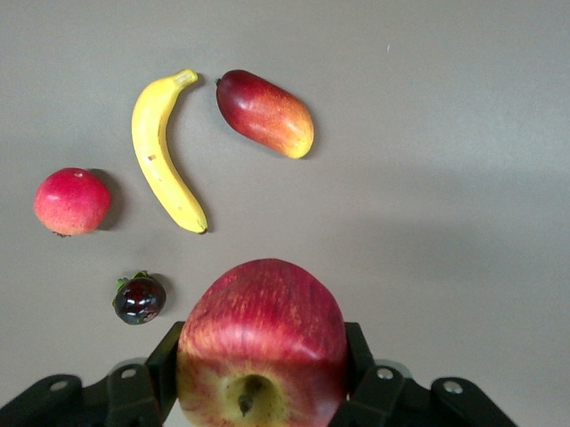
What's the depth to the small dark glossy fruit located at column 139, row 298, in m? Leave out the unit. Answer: 0.423
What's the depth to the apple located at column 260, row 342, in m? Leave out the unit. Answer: 0.119
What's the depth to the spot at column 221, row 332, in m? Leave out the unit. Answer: 0.120
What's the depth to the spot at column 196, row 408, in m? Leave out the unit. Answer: 0.125
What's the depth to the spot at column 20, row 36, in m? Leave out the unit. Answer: 0.410
